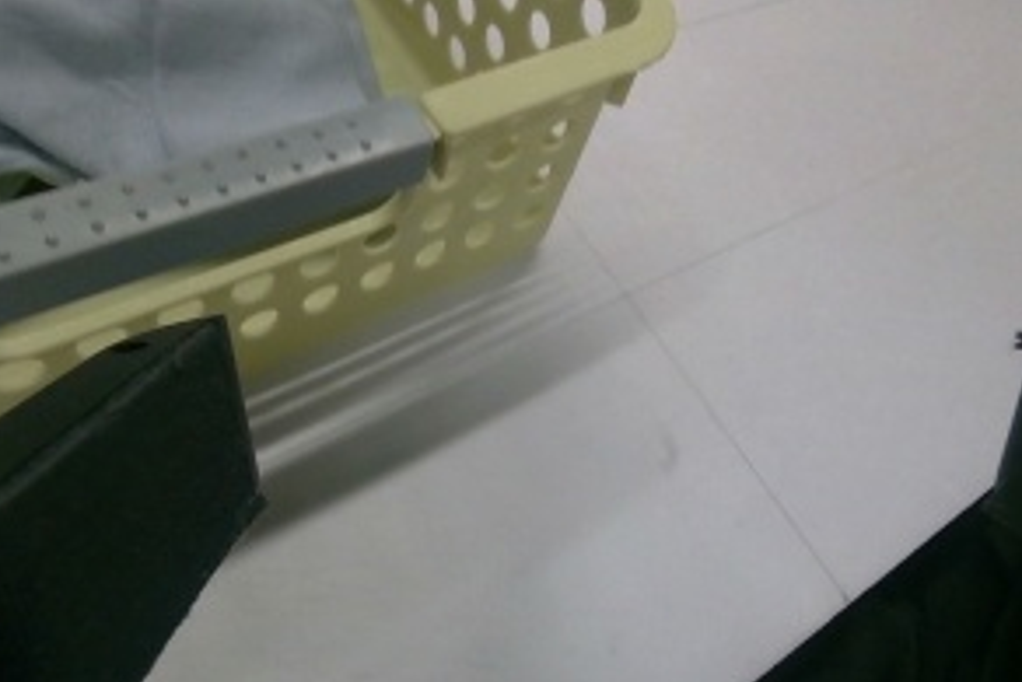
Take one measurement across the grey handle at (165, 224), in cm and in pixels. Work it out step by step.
Physical size ~ 1.3 cm
Opposite edges: (152, 174), (177, 265)
Apparent size = sqrt((177 - 152)**2 + (265 - 174)**2) = 94 px
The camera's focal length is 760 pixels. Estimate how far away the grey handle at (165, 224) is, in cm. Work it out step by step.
Distance from the camera = focal length * physical size / apparent size = 760 * 1.3 / 94 = 10.5 cm
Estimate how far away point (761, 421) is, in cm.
22.0
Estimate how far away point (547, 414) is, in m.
0.203
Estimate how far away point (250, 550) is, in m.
0.169
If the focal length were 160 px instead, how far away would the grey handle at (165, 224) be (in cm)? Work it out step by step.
Distance from the camera = focal length * physical size / apparent size = 160 * 1.3 / 94 = 2.2 cm
